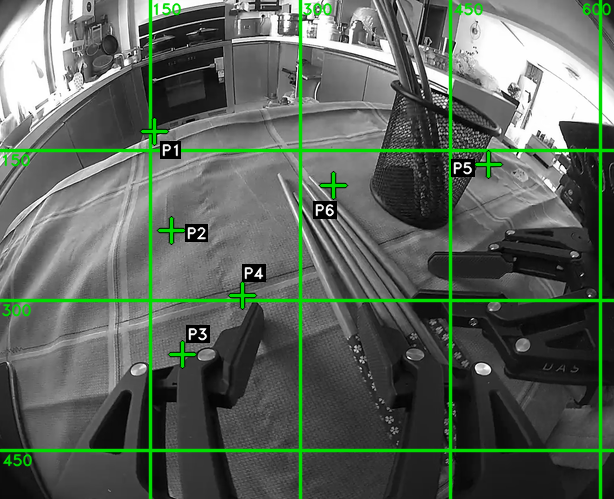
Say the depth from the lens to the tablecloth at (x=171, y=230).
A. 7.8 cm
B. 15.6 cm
B.
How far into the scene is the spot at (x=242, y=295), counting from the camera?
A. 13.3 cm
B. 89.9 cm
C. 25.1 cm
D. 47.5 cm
A.
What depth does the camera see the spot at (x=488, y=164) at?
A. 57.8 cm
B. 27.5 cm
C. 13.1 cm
B.
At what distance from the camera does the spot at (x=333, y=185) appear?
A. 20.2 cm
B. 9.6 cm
A.
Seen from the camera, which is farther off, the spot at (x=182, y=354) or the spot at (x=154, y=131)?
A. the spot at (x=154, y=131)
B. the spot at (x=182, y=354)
A.
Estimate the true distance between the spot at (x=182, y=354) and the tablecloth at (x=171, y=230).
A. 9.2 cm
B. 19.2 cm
A.
